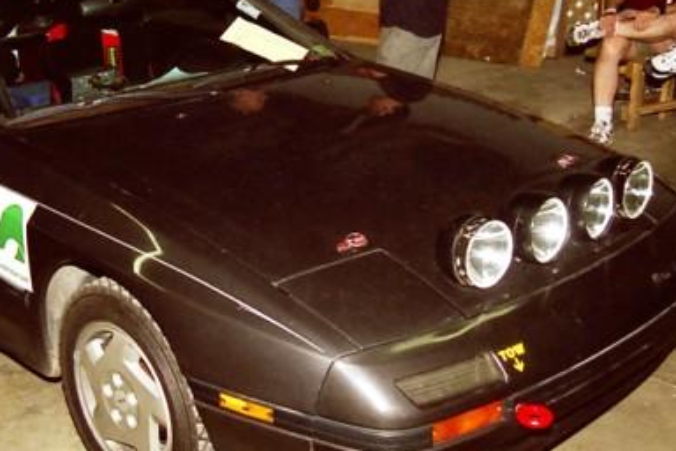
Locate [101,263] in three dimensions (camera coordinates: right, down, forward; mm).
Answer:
(-617, 99, 2418)

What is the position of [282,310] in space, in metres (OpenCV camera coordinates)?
(-0.13, 0.19, 2.15)

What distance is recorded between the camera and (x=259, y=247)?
231cm

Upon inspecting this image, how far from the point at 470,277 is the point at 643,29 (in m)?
3.99

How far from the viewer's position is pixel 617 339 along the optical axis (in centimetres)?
252

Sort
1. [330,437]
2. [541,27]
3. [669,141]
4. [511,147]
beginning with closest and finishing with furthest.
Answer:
[330,437] < [511,147] < [669,141] < [541,27]

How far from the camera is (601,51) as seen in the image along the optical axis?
5922 mm

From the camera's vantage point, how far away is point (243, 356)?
218 centimetres

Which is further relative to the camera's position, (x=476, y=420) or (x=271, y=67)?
(x=271, y=67)

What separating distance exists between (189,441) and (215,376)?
0.84 feet

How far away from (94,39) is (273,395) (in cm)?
177

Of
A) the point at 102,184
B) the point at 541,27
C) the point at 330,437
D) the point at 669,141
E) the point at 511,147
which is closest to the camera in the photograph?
the point at 330,437

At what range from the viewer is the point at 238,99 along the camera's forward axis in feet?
10.3

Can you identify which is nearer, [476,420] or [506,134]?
[476,420]

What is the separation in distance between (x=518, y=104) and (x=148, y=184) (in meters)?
4.68

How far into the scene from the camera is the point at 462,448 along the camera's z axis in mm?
2195

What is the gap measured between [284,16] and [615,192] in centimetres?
158

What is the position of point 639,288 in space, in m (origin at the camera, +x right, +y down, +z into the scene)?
(0.79, 0.16, 2.64)

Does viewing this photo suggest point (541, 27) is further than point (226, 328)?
Yes

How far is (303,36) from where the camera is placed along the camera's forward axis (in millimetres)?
3688

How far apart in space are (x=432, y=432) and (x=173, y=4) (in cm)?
206

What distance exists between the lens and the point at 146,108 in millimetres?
2993

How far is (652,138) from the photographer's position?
6.06 m
